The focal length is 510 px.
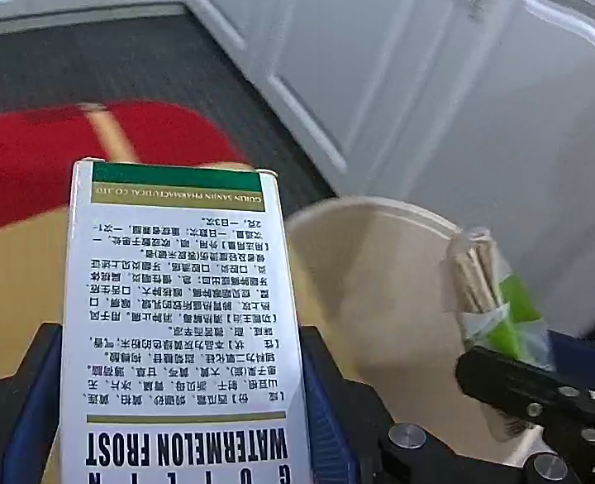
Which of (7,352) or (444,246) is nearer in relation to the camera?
(7,352)

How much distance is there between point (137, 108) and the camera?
13.25 inches

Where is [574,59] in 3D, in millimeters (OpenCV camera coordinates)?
(357, -212, 535)

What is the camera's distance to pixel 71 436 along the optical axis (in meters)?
0.083

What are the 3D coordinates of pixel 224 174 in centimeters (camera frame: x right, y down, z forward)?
(-1.7, -1.6, 11.9)

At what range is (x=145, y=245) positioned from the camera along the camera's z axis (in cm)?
10.4

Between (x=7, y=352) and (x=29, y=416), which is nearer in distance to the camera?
(x=29, y=416)

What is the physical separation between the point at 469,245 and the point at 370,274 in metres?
0.330

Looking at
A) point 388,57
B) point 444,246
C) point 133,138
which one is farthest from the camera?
point 388,57

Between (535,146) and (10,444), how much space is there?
687 mm

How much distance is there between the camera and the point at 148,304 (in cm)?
9.9

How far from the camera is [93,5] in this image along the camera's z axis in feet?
4.065

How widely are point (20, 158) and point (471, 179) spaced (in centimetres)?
63.6

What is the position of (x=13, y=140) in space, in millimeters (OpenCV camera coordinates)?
(-178, -65, 281)

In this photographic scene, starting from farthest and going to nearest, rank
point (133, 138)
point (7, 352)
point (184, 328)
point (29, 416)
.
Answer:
point (133, 138) → point (7, 352) → point (184, 328) → point (29, 416)

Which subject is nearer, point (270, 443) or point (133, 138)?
point (270, 443)

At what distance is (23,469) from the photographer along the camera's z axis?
0.070 m

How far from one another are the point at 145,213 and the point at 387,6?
2.596ft

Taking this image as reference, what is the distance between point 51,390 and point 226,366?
0.116 ft

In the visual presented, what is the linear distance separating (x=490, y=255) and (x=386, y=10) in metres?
0.723

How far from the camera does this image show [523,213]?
67.0cm

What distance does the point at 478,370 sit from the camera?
163 mm

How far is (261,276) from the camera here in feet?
0.365
